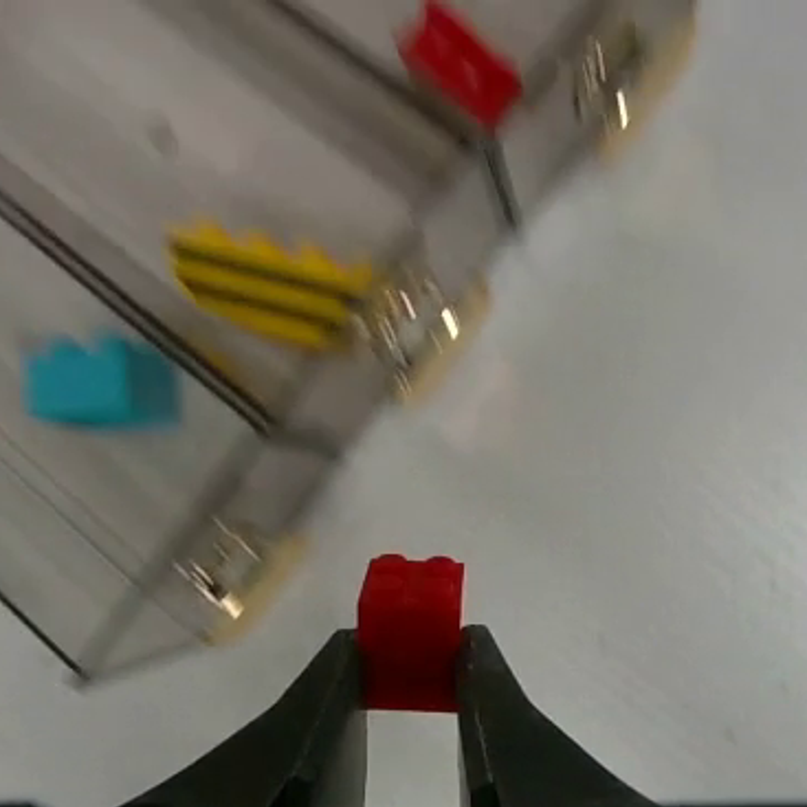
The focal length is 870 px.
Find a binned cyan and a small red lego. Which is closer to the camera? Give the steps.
Binned cyan: at (100, 381), depth ≈ 24.0 cm
Small red lego: at (410, 627), depth ≈ 13.6 cm
Comparison: 13.6 < 24.0
Closer: small red lego
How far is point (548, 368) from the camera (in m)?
0.25
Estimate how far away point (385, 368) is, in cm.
21.6
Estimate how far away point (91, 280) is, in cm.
27.6
